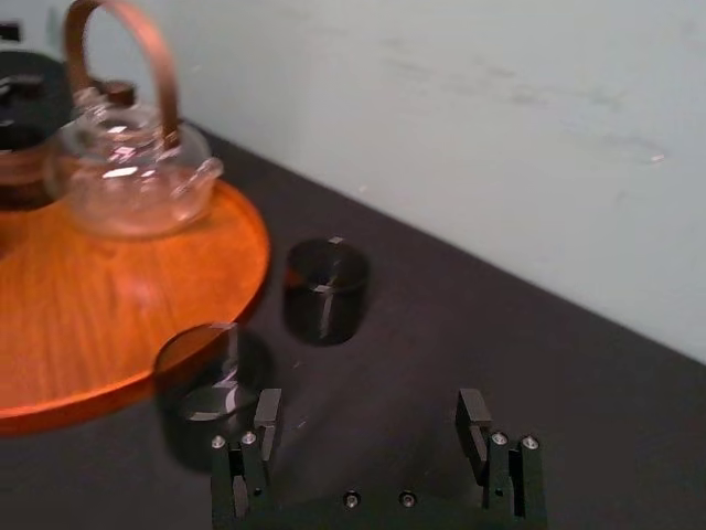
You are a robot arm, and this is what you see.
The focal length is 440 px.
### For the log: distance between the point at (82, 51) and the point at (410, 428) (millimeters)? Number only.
420

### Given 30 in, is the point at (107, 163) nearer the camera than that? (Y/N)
Y

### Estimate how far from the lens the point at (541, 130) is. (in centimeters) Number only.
39.6

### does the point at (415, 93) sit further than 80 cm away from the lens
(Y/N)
N

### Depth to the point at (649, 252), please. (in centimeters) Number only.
39.3

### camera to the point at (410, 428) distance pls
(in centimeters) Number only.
29.4

